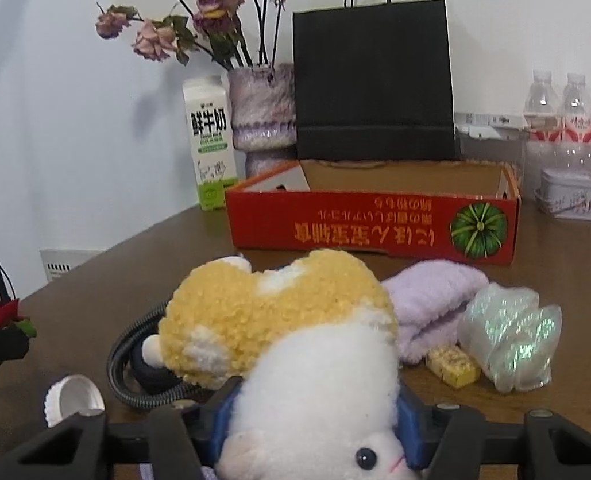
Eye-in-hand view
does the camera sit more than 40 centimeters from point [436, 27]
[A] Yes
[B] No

[A]

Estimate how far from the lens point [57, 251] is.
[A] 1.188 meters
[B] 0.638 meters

[A]

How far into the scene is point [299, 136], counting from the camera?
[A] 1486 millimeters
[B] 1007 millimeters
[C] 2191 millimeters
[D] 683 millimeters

[D]

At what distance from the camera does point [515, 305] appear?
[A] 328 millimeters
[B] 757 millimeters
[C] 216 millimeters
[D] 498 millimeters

[C]

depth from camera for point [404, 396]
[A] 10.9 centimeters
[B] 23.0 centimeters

[A]

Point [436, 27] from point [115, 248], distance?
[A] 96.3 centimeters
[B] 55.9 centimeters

[B]

